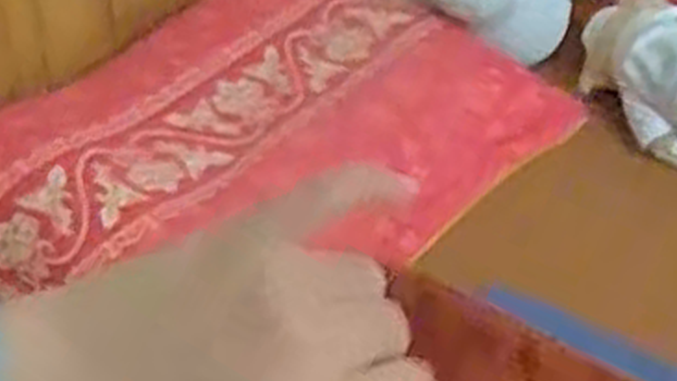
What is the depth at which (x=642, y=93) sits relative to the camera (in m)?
1.290

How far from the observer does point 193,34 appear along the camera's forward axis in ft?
4.055

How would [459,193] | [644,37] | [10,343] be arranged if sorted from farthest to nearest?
[644,37] → [459,193] → [10,343]

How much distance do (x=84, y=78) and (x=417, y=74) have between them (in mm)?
346

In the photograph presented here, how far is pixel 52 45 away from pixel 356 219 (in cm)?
36.1

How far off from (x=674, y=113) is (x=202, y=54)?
51.3 centimetres

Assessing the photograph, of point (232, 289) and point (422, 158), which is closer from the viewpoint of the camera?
point (232, 289)

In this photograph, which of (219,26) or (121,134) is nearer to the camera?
(121,134)

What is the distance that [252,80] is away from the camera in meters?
1.215

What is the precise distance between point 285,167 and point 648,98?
1.389ft

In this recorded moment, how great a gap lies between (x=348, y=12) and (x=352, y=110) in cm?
18.8

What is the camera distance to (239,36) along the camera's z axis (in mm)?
1246

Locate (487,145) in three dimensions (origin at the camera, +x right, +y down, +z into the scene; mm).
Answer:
(152, -47, 1187)

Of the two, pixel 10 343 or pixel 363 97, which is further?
pixel 363 97

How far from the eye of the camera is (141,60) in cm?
120.3

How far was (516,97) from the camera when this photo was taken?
4.042ft

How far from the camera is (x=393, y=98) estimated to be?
46.08 inches

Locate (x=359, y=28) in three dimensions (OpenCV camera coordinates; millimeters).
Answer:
(24, -182, 1293)

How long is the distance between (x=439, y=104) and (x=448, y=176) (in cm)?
7.2

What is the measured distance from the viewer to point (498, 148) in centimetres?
121.0

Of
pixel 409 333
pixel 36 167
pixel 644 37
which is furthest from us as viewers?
pixel 644 37

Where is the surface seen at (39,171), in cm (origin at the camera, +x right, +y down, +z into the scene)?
(-28.0, -1.8, 106.4)

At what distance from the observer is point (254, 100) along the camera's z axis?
120.3 centimetres
